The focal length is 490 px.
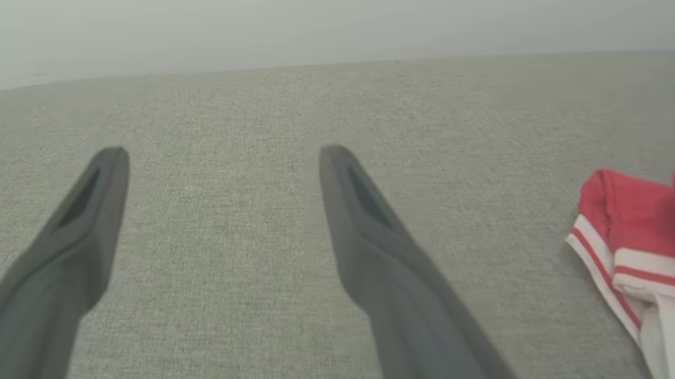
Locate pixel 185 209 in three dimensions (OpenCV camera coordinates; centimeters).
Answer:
(-8.8, 1.2, 27.4)

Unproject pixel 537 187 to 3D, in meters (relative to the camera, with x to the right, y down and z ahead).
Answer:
(0.109, -0.003, 0.294)

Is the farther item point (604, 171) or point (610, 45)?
point (610, 45)

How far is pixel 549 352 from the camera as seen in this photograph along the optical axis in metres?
0.219

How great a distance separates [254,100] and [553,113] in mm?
215

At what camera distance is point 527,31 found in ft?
2.006

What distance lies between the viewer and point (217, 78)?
1.405 ft

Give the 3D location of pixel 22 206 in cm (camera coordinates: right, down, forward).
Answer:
(-19.6, 1.3, 27.5)

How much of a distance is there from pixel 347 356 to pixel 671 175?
0.217 metres

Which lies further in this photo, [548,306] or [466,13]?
[466,13]

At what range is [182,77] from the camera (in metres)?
0.434

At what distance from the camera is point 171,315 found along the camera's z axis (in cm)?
22.2

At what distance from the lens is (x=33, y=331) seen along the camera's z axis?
62 mm

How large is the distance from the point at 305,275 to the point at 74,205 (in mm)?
167

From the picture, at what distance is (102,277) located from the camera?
81 mm

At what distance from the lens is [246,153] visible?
0.318 meters

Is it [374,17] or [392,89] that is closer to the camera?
[392,89]

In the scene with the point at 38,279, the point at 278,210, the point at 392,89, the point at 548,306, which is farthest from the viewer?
the point at 392,89

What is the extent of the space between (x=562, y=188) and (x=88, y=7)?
1.806ft

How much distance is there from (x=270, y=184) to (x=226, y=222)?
39 millimetres

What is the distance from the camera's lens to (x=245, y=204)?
278 millimetres

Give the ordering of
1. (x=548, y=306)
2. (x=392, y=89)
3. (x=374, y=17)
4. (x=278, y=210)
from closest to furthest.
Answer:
(x=548, y=306) → (x=278, y=210) → (x=392, y=89) → (x=374, y=17)

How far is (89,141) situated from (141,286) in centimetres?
15.7
